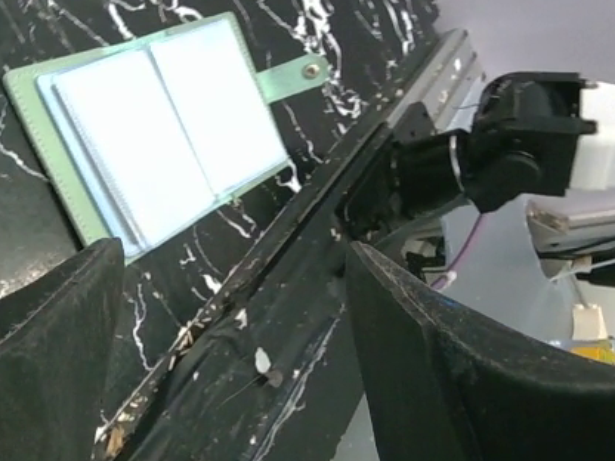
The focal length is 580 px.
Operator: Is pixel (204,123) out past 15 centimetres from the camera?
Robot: Yes.
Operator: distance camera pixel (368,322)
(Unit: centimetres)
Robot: 12.8 centimetres.
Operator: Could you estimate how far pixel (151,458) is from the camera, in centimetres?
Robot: 27.9 centimetres.
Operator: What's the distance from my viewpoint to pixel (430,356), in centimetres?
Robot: 8.9 centimetres.
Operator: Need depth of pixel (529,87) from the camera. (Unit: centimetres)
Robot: 41.5 centimetres.
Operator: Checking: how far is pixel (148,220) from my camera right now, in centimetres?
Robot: 28.0 centimetres.
